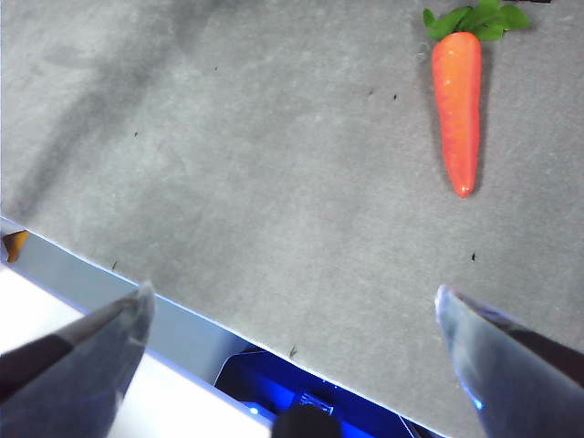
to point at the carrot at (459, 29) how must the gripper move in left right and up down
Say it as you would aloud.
One hundred thirty-eight millimetres right, then ninety-five millimetres up.
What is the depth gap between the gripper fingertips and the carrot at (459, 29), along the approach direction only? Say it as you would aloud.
Two hundred seventy-three millimetres.
